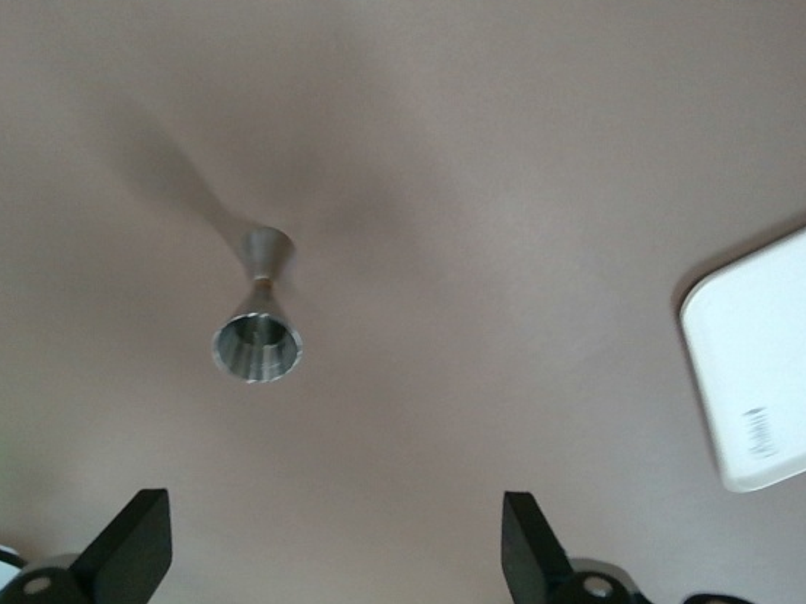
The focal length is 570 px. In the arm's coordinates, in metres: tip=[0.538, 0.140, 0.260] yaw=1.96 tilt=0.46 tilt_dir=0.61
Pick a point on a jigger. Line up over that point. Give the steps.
Jigger: pixel (258, 342)
Going straight down, the gripper lands at: (311, 206)
Gap right in the image ≈ -0.038 m
Gap up in the image ≈ -0.049 m
Image right, in the arm's axes = (cos(yaw), sin(yaw)) = (cos(1.96), sin(1.96)) = (-0.379, 0.925)
Image up, in the arm's axes = (-sin(yaw), cos(yaw)) = (-0.925, -0.379)
Move = gap right * image right + gap up * image up = -0.038 * (-0.379, 0.925) + (-0.049) * (-0.925, -0.379) = (0.060, -0.017) m
New position = tip + move = (0.538, 0.140) + (0.060, -0.017) = (0.598, 0.123) m
Distance to move = sqrt(0.060^2 + (-0.017)^2) = 0.062 m
Lined up to begin with (within 0.02 m)? 0.062 >= 0.02, so no
